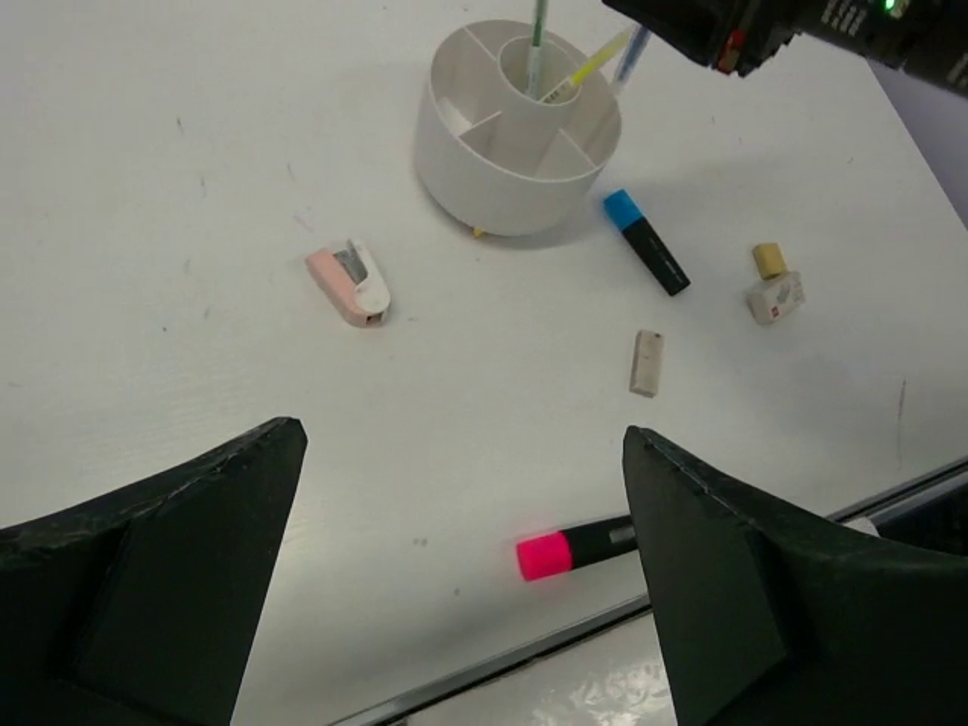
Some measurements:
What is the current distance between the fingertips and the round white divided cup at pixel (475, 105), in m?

0.374 meters

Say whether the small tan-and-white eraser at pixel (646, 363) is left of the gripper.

No

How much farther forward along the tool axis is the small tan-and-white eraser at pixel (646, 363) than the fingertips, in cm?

22.9 centimeters

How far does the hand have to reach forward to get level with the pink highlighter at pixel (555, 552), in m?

0.076 meters

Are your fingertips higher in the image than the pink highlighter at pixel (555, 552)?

Yes

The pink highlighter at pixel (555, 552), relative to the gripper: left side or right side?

Right

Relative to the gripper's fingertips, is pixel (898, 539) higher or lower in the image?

Lower

